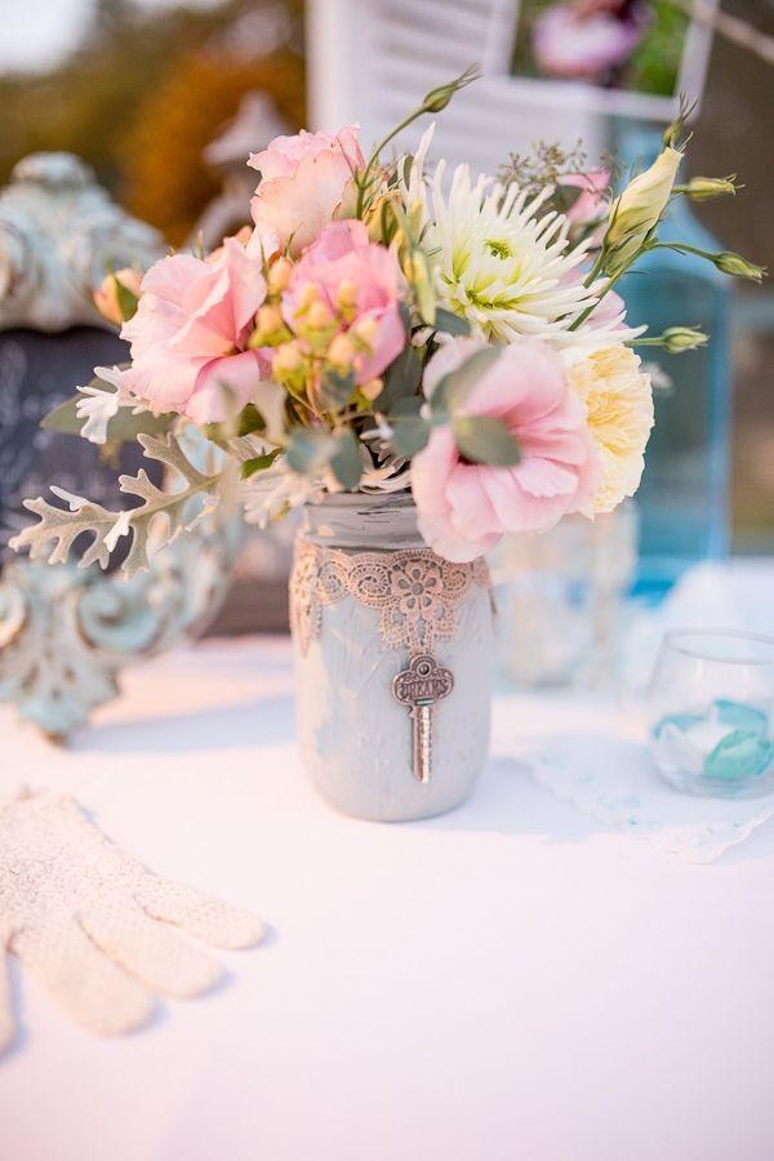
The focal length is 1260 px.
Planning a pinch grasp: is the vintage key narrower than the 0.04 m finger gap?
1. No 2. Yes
2. Yes

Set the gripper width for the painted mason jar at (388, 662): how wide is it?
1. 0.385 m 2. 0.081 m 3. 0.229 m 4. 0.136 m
2. 0.081 m

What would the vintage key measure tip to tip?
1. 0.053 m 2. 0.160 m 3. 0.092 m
1. 0.053 m

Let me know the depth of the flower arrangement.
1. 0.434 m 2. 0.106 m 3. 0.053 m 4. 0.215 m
1. 0.434 m

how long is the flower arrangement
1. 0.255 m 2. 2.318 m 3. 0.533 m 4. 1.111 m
1. 0.255 m

